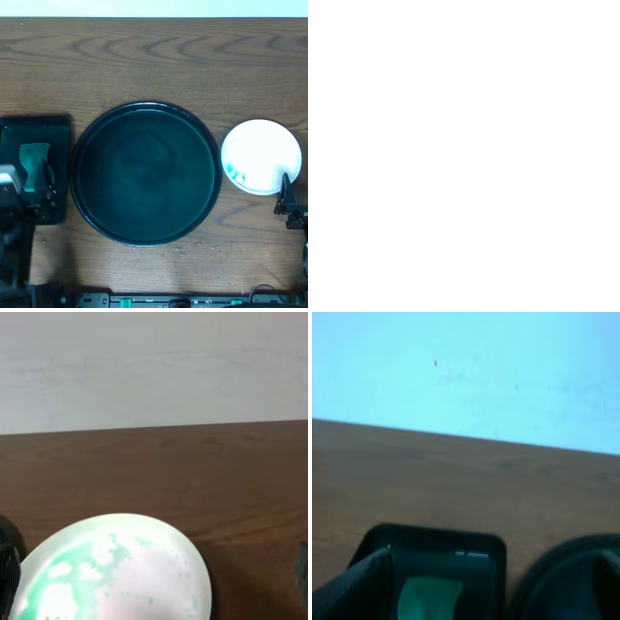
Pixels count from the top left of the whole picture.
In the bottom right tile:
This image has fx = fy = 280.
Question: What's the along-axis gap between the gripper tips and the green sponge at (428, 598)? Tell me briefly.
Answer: Something like 14.0 centimeters.

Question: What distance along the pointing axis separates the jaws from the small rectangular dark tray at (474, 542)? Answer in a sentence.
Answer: I'd say 22.8 centimeters.

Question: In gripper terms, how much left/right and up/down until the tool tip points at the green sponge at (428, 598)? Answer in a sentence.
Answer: Move the gripper 7.3 centimeters left and 19.6 centimeters down.

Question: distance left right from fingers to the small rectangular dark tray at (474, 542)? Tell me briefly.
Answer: Close to 2.7 centimeters left.

